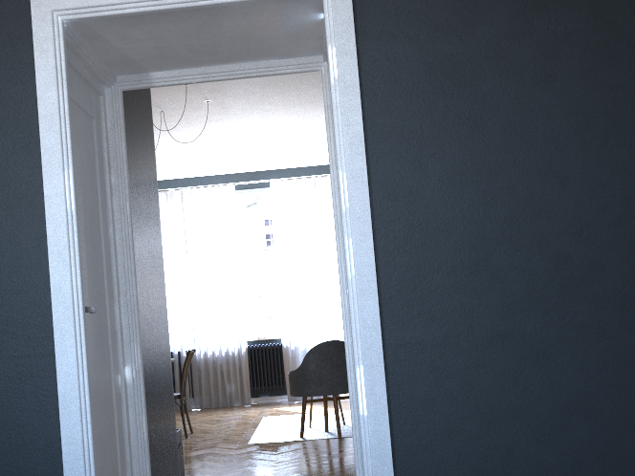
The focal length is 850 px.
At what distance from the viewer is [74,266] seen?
9.97ft

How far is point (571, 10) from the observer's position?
314 cm

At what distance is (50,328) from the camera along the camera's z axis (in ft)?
9.95

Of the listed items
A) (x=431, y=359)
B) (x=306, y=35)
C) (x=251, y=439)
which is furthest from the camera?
(x=251, y=439)

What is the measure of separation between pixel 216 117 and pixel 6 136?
510 cm

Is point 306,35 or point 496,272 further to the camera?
point 306,35

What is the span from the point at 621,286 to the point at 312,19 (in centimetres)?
162

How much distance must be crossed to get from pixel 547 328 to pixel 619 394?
1.10 feet

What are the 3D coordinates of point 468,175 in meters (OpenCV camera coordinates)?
(0.53, -0.22, 3.08)

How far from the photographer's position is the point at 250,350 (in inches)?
413

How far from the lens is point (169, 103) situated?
296 inches

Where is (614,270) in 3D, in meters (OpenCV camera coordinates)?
(1.04, 0.12, 3.05)

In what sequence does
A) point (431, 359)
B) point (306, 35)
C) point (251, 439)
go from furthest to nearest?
point (251, 439), point (306, 35), point (431, 359)

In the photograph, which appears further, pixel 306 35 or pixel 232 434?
pixel 232 434

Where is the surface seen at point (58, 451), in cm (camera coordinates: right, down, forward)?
(-94, 77, 299)

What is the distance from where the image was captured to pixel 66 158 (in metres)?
3.08

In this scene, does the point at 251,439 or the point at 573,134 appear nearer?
the point at 573,134

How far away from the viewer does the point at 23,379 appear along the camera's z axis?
3.01 meters

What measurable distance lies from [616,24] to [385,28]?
2.67ft

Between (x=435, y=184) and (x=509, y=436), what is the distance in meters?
0.93

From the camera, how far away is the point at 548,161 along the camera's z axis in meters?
3.09

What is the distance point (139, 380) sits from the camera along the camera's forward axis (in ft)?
12.9

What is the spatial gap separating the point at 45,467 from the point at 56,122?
4.13ft
